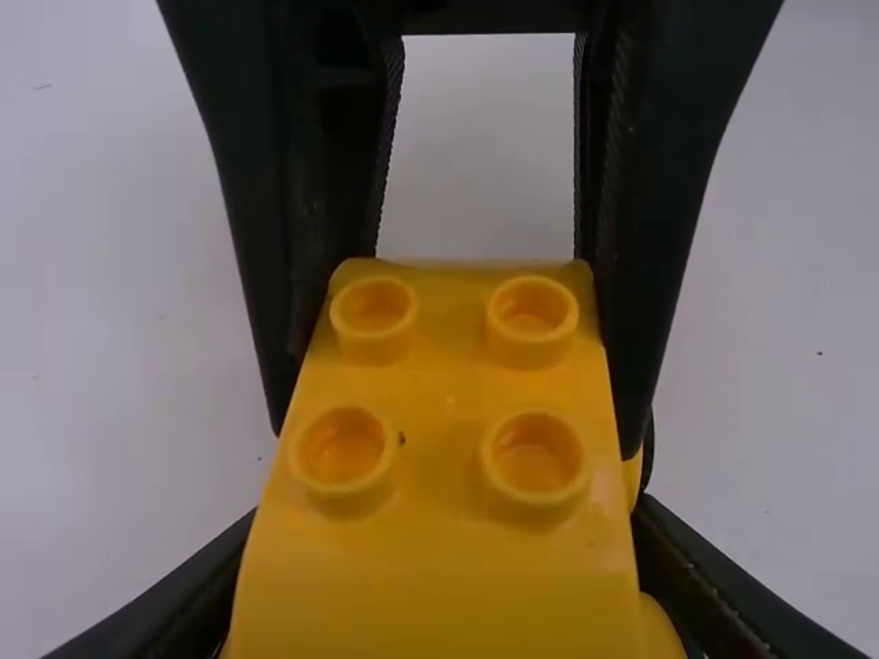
end effector tip to the yellow studded block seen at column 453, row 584 distance - 42 mm.
